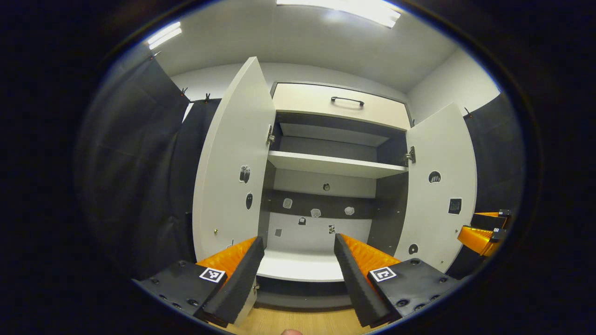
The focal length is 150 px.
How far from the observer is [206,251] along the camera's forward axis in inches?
6.01

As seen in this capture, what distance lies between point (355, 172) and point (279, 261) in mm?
553

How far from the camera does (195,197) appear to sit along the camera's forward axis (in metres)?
0.15

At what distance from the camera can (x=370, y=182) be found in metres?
0.67

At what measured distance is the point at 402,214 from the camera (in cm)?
38.9

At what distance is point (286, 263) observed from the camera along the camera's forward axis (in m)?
0.53

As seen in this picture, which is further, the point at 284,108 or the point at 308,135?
the point at 308,135

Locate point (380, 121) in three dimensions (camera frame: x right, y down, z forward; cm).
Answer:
(27.9, -18.4, 42.5)

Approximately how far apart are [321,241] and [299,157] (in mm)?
534

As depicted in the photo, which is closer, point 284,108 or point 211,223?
point 211,223

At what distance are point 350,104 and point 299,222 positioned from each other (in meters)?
0.62

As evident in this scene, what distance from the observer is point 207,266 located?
6.8 cm

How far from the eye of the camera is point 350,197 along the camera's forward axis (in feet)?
2.19

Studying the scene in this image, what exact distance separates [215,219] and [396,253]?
540 mm

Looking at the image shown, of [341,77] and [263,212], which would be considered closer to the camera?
[263,212]

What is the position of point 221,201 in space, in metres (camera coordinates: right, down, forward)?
(-0.120, 0.058, 0.206)

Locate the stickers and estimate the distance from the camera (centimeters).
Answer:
(315, 212), 67.7 centimeters

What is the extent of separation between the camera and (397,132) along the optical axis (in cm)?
44.7
